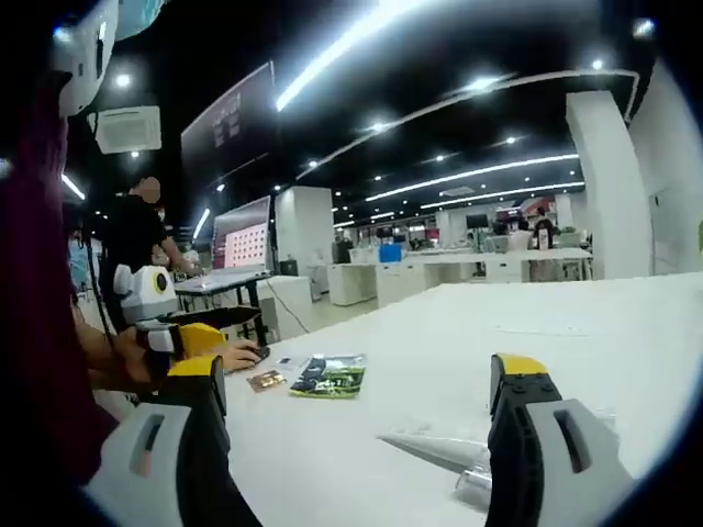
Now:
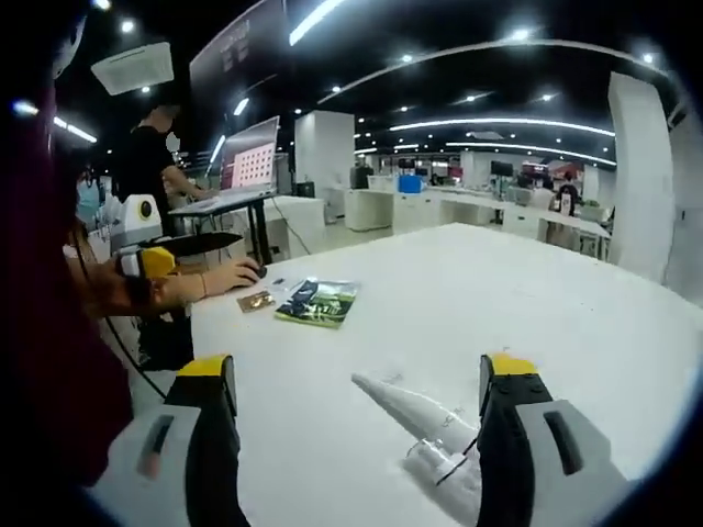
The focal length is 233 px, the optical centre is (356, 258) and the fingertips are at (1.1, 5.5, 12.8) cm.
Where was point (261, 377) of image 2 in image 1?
[289, 449]
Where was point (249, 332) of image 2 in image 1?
[266, 409]
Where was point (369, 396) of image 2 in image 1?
[402, 450]
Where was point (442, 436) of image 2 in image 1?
[480, 463]
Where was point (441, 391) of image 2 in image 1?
[468, 430]
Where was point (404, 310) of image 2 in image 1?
[414, 372]
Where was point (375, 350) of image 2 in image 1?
[396, 411]
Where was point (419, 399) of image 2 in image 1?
[449, 442]
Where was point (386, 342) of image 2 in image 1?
[404, 402]
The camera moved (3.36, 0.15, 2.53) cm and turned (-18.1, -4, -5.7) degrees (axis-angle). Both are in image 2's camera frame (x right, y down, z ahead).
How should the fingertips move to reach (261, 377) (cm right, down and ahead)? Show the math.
In image 1: (289, 449)
Lens distortion: too large to triangulate
Depth by eye ≈ 23.4 cm
Right of the camera ≈ -11.2 cm
Down from the camera ≈ 14.2 cm
Offset = (right, down, depth) - fingertips = (-11.2, 14.2, 23.4) - (1.1, 5.5, 12.8) = (-12.3, 8.7, 10.6) cm
Between the fingers? no
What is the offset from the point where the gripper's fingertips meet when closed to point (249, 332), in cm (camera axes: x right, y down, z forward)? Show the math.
In image 1: (266, 409)
Lens distortion: too large to triangulate
Depth by eye ≈ 31.5 cm
Right of the camera ≈ -16.1 cm
Down from the camera ≈ 11.3 cm
Offset = (right, down, depth) - fingertips = (-16.1, 11.3, 31.5) - (1.1, 5.5, 12.8) = (-17.2, 5.8, 18.7) cm
Between the fingers? no
